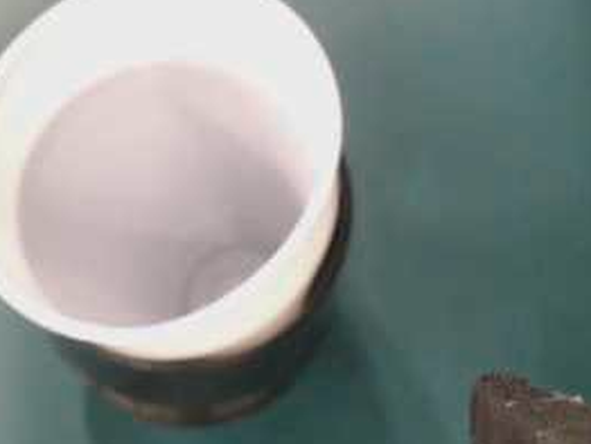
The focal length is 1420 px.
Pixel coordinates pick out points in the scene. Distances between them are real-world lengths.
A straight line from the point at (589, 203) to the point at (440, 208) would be 4 centimeters long.
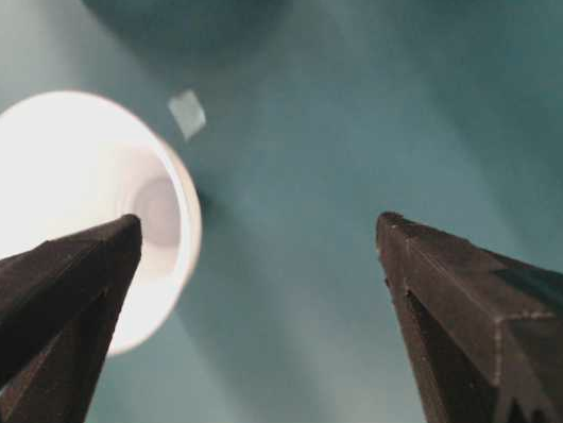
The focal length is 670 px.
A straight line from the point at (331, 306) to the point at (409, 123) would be 8 centimeters long.
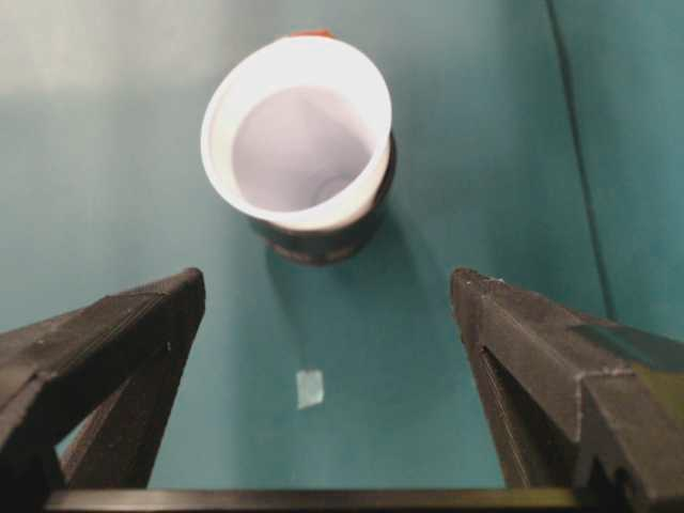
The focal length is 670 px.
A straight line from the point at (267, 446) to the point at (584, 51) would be 27 centimeters long.
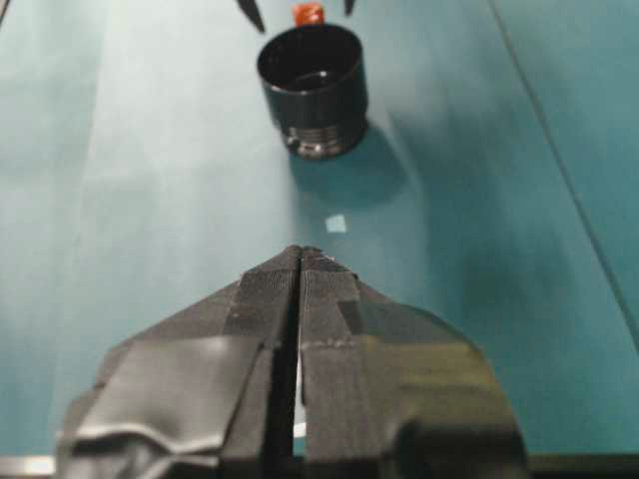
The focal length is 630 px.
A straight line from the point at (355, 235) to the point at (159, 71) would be 26 centimeters long.
